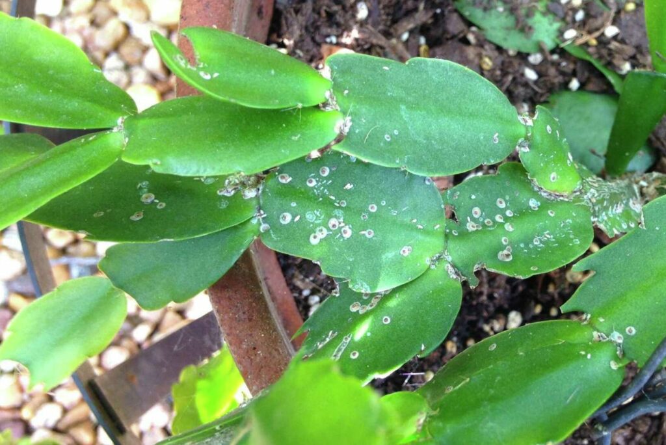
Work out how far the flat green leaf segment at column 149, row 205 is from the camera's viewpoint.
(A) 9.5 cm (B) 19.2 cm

B

